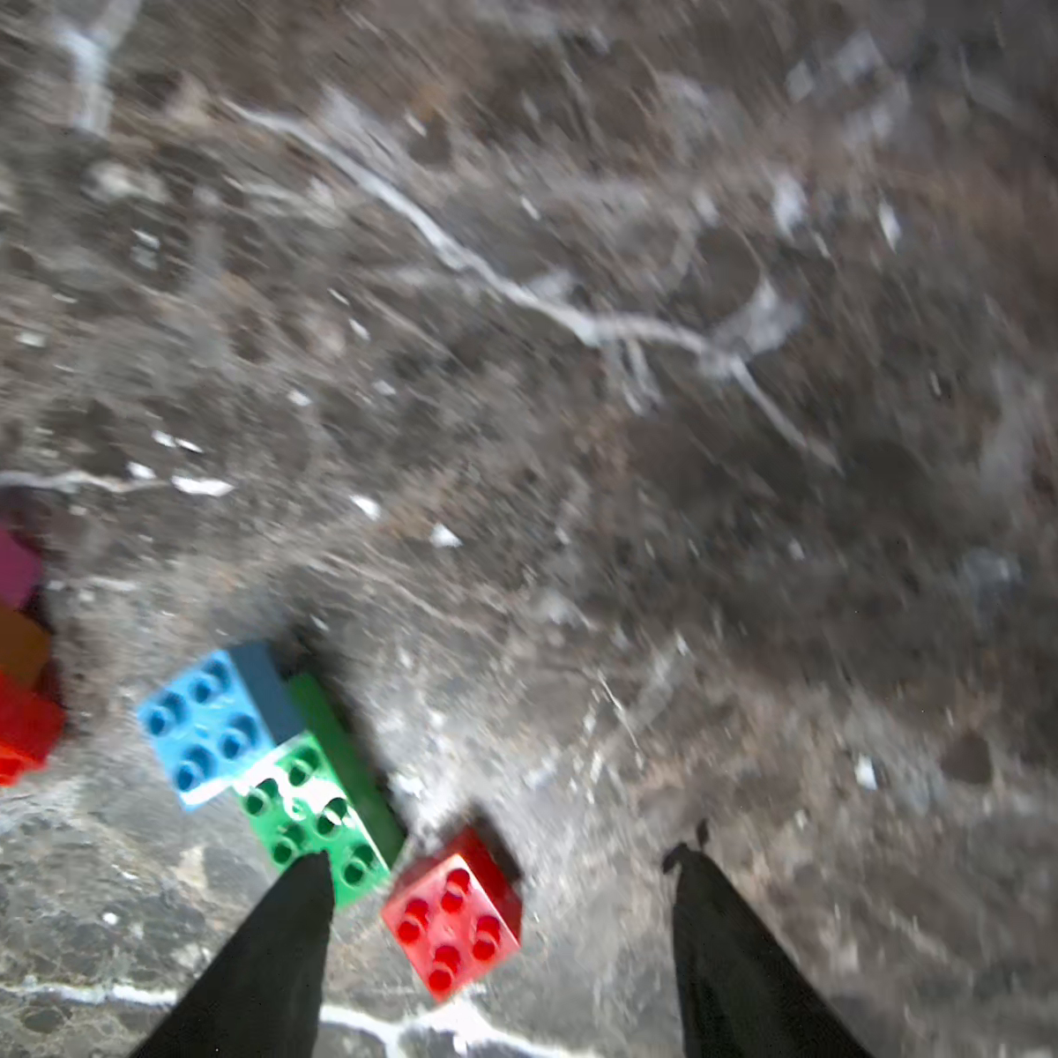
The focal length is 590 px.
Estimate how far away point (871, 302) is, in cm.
18.4
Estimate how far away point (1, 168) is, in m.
0.21
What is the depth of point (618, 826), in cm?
19.4
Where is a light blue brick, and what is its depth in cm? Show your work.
Location: (224, 714)
Opposite edges: (191, 668), (249, 767)
Size in pixels = sqrt((249 - 191)**2 + (767 - 668)**2) = 115 px
Actual size ~ 3.0 cm
Depth = focal length * actual size / size in pixels = 590 * 3.0 / 115 = 15.4 cm
